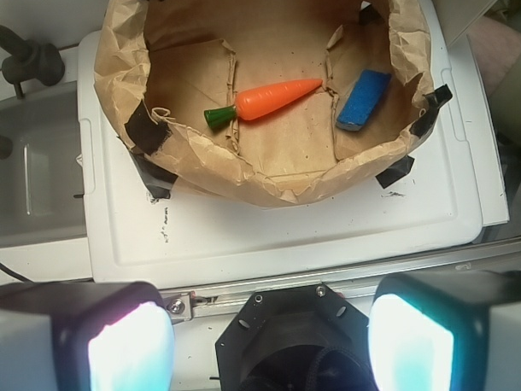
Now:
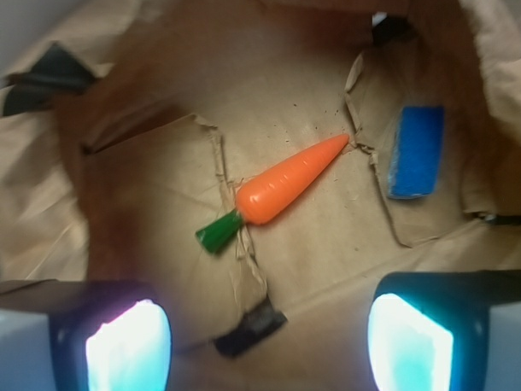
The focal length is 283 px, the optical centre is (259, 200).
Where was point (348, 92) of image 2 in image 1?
[328, 50]
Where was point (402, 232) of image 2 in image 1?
[340, 152]
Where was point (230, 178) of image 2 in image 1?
[235, 89]
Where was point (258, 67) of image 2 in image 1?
[274, 20]
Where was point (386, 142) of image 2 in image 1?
[348, 92]
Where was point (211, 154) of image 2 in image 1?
[227, 71]
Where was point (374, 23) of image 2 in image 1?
[361, 7]
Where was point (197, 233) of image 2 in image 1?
[205, 111]
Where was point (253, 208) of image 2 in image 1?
[244, 106]
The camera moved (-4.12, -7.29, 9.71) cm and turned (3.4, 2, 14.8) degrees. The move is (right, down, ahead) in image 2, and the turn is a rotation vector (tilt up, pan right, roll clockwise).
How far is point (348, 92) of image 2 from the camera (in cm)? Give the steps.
Same point in image 1: (328, 50)
Lens distortion: small
Without the rotation = (328, 50) rotated by (-3.4, -2, -14.8) degrees = (279, 61)
Parallax in x = 279 - 348 = -69 px
Pixels from centre = 279 - 259 = 20 px
Depth = (focal length · move right - pixels from centre · move ahead) / parallax = (283 · (-4.12) - 20 · 9.71) / (-69) = (-1165.96 - 194.2) / (-69) = -1360.16 / (-69) = 19.7 cm
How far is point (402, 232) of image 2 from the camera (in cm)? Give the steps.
Same point in image 1: (340, 152)
Lens distortion: small
Without the rotation = (340, 152) rotated by (-3.4, -2, -14.8) degrees = (316, 152)
Parallax in x = 316 - 402 = -86 px
Pixels from centre = 316 - 259 = 57 px
Depth = (focal length · move right - pixels from centre · move ahead) / parallax = (283 · (-4.12) - 57 · 9.71) / (-86) = (-1165.96 - 553.47) / (-86) = -1719.43 / (-86) = 20.0 cm
